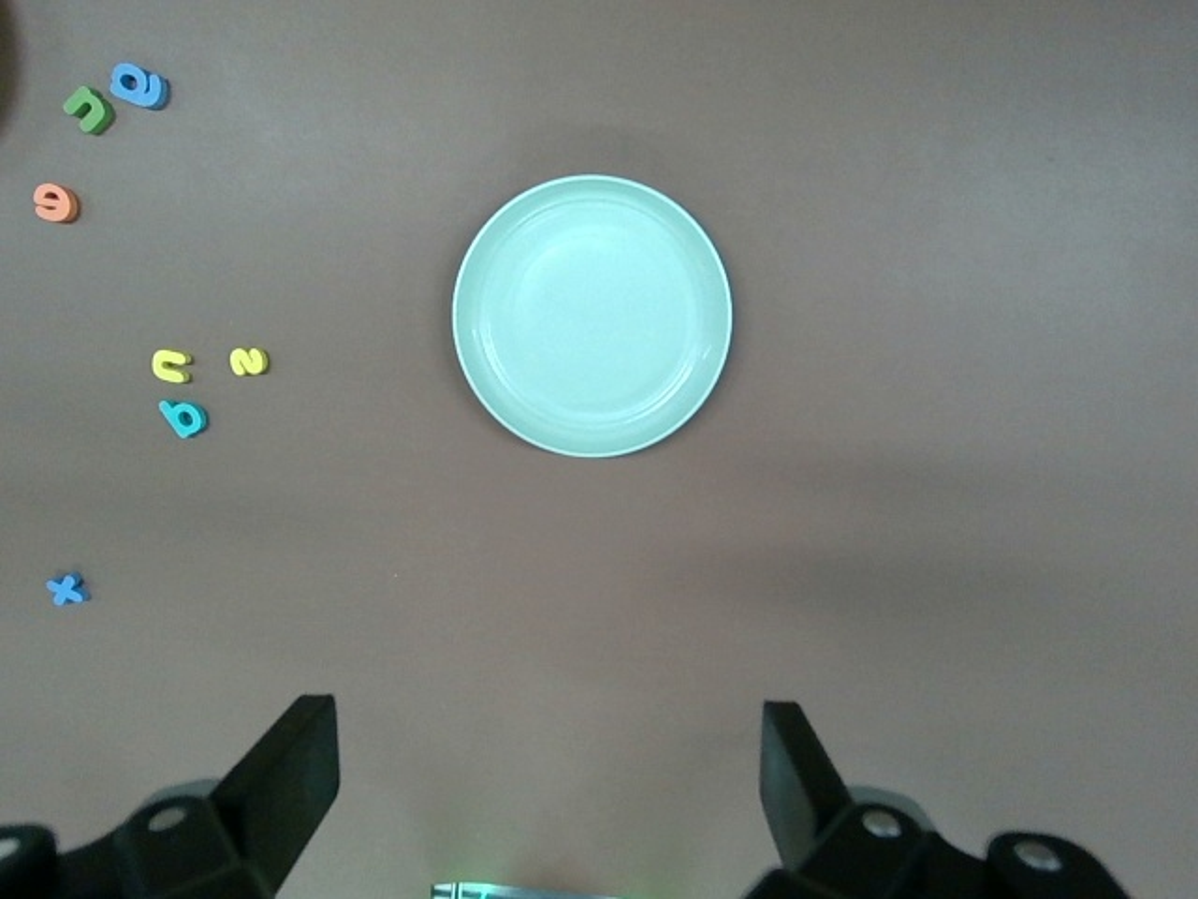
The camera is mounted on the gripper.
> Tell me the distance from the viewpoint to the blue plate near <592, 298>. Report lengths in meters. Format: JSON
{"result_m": 0.533}
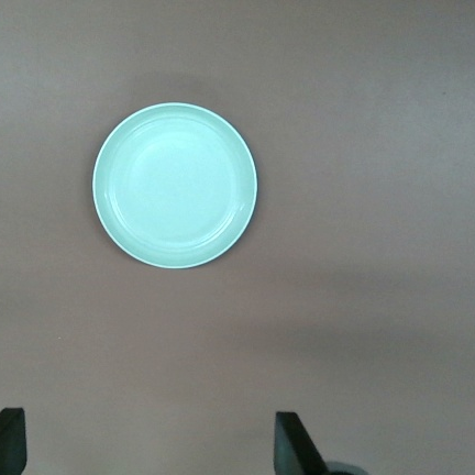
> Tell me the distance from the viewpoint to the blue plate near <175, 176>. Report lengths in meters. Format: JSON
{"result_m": 0.533}
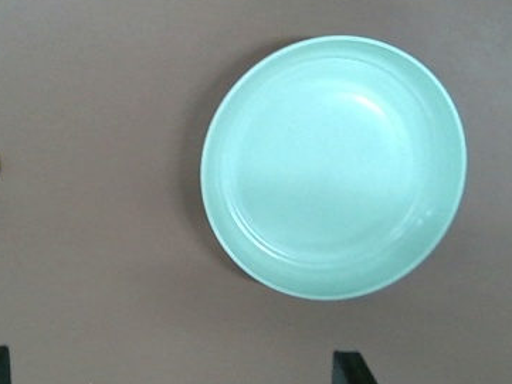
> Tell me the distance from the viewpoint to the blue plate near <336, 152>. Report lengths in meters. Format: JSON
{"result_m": 0.422}
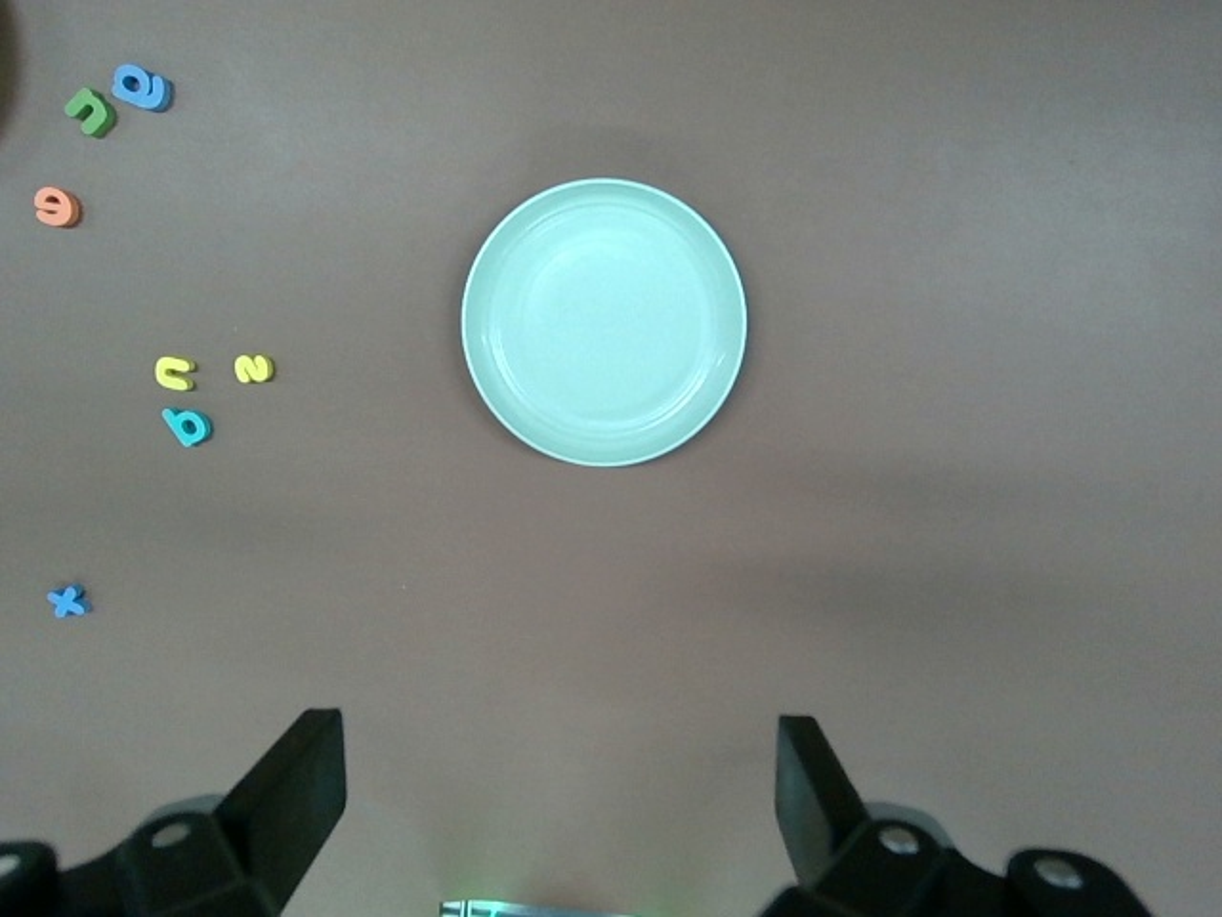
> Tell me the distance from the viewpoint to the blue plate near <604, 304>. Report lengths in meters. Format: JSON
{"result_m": 0.533}
